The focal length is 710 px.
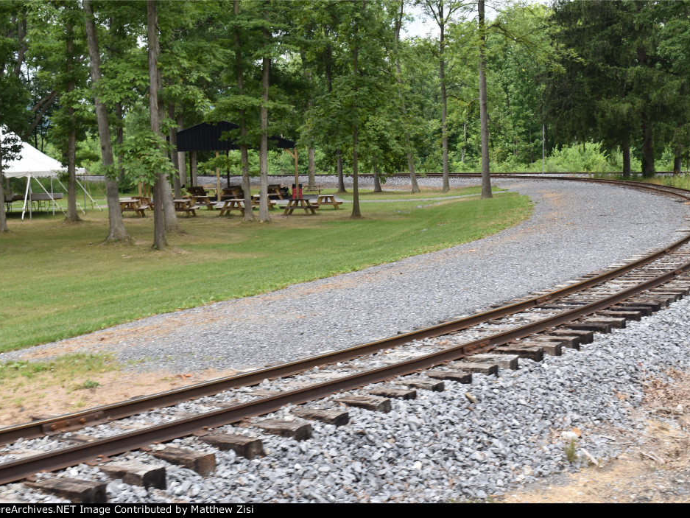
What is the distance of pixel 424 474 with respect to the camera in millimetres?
4774

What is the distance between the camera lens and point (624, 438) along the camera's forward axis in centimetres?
558

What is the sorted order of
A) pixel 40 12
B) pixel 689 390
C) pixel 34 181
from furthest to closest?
1. pixel 34 181
2. pixel 40 12
3. pixel 689 390

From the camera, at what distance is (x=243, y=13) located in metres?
26.6

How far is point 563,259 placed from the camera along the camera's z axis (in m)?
14.5

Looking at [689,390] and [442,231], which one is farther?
[442,231]

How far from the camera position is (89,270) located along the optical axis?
60.1ft

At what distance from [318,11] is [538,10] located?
55.7 feet

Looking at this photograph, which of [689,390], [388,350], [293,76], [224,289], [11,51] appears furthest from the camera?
[293,76]

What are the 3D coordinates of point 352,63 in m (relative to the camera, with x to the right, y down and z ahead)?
(0.30, -7.90, 28.61)

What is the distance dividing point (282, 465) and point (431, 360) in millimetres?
2628

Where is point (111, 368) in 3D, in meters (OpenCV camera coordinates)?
(-2.63, 1.23, 7.97)

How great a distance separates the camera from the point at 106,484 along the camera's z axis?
4.18m

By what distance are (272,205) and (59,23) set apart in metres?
14.1

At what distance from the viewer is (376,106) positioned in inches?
1129

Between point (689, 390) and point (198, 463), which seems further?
point (689, 390)

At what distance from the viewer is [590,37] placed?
37948mm

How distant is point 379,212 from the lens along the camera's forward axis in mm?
32263

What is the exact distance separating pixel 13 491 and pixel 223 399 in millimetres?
2163

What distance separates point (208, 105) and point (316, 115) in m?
5.81

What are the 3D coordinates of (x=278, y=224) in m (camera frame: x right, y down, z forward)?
(-2.68, -1.40, 28.68)

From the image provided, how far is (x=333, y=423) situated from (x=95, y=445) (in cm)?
168

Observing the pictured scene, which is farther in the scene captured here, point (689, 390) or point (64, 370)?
point (64, 370)
